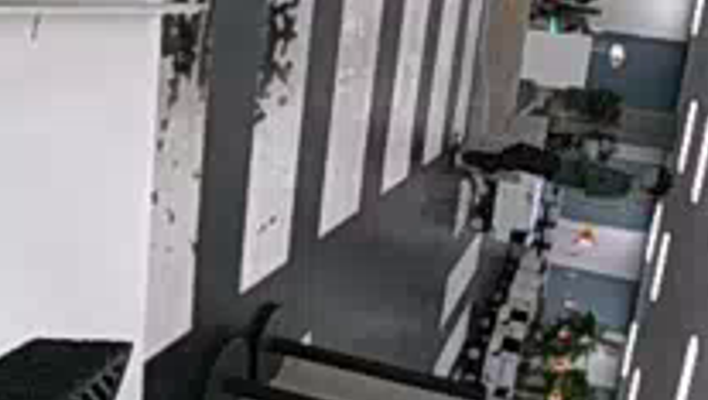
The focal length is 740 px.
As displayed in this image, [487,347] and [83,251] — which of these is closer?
[83,251]

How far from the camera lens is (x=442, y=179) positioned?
5.855 metres

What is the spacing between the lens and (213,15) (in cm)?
211.7

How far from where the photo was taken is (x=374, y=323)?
4.643 m

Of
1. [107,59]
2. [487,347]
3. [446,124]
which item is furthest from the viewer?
[487,347]

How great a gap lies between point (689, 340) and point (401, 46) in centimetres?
637.5

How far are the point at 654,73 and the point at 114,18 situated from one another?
1346.8 centimetres

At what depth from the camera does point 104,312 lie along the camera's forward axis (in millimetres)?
613

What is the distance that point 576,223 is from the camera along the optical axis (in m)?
13.455

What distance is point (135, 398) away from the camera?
68.4cm

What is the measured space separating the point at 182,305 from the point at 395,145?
2.219 meters

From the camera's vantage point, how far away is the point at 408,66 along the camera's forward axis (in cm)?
423.5

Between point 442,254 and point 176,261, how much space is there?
4497 millimetres

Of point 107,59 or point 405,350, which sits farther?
point 405,350

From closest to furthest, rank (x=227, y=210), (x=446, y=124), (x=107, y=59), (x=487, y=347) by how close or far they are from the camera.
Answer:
(x=107, y=59) → (x=227, y=210) → (x=446, y=124) → (x=487, y=347)

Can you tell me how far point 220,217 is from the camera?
2420mm

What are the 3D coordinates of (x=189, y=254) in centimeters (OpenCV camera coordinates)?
(-48.9, 16.1, 227.7)

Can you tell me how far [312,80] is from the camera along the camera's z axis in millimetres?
2935

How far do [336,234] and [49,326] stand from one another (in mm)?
3057

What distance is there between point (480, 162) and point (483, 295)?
4130 mm

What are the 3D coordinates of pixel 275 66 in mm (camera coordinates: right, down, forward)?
(-268, -467, 2574)

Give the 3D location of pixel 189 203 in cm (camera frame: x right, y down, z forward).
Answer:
(-47.7, 0.6, 221.2)

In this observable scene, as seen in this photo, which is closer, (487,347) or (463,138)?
(463,138)
